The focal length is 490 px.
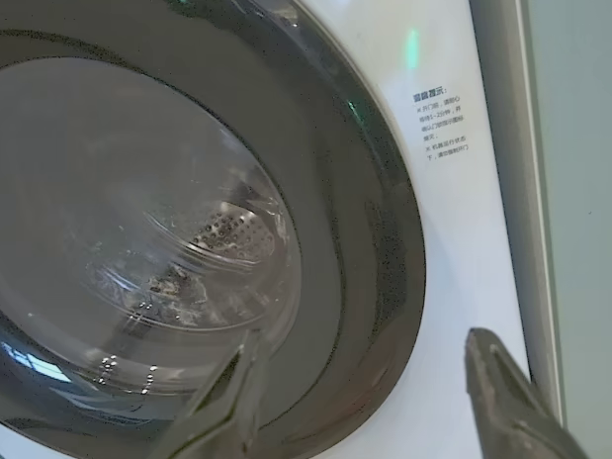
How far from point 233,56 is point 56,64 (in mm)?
144

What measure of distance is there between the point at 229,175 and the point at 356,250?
0.117 metres

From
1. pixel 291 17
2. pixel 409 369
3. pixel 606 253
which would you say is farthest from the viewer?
pixel 409 369

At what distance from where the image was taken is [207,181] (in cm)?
40.8

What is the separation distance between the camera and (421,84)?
13.08 inches

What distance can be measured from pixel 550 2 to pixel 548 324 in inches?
10.54

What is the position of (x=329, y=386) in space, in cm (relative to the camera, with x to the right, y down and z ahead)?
(2.1, 13.8, 42.4)

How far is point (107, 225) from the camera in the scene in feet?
1.475

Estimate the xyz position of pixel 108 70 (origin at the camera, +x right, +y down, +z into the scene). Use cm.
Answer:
(-13.9, -11.3, 37.2)

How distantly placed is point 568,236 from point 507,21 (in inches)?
6.96

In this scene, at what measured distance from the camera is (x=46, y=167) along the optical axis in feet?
1.404

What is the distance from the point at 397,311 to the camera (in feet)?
1.218

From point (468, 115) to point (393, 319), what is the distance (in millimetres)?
162

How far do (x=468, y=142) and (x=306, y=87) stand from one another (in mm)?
122

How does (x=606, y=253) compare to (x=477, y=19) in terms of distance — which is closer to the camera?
(x=477, y=19)

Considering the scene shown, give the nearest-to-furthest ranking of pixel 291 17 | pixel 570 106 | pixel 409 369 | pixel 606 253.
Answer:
pixel 291 17 < pixel 570 106 < pixel 606 253 < pixel 409 369

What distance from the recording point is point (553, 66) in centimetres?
33.0

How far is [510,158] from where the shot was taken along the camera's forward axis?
1.184 feet

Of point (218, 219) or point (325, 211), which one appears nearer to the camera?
point (325, 211)

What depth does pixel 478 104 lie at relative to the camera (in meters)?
0.335

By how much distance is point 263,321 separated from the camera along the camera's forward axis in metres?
0.454

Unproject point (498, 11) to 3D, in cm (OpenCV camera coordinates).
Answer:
(12.9, -14.6, 32.2)

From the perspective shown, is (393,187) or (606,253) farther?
(606,253)
